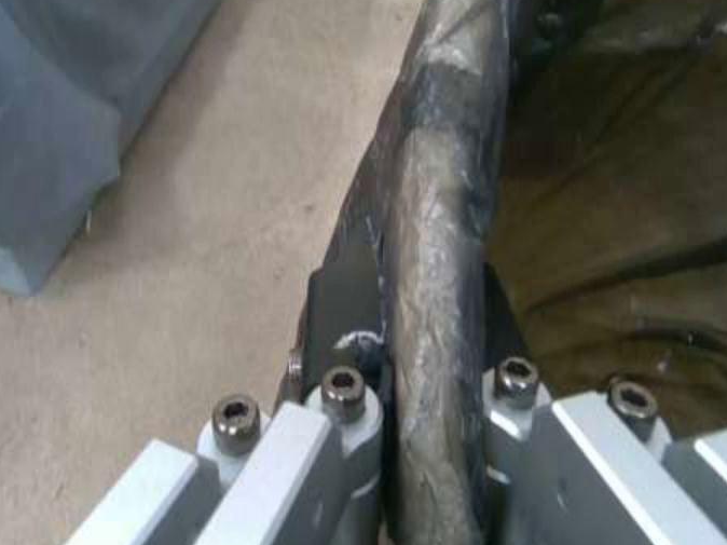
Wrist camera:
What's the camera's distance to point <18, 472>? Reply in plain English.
Measured from the camera, point <18, 472> is 47.8 cm away.
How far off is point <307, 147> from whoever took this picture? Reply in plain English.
From where the picture was taken, point <307, 147> is about 72.6 cm away.
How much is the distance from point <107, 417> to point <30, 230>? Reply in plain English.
Measured in 3D, the distance from point <107, 417> to point <30, 230> is 15.4 cm.
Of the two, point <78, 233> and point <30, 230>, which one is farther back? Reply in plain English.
Between point <78, 233> and point <30, 230>, the greater distance from the camera belongs to point <78, 233>.
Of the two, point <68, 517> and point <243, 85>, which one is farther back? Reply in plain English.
Depth comparison of point <68, 517> and point <243, 85>: the farther is point <243, 85>.
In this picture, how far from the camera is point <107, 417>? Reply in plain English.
The picture puts point <107, 417> at a depth of 51.4 cm.
